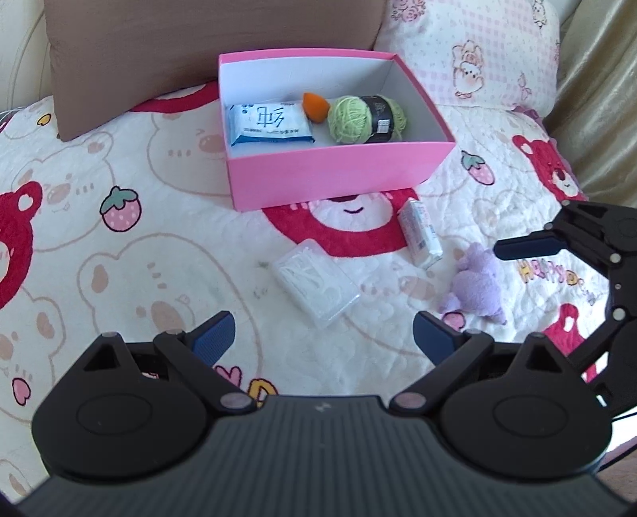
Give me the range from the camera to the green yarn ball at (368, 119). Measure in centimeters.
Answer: approx. 38.4cm
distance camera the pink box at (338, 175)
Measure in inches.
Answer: approx. 13.7in
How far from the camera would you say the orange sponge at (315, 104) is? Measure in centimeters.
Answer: approx. 42.1cm
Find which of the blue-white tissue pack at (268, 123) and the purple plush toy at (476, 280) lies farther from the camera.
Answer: the blue-white tissue pack
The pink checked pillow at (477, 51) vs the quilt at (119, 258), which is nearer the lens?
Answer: the quilt
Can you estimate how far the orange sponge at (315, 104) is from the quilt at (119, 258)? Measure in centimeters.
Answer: approx. 35.5cm
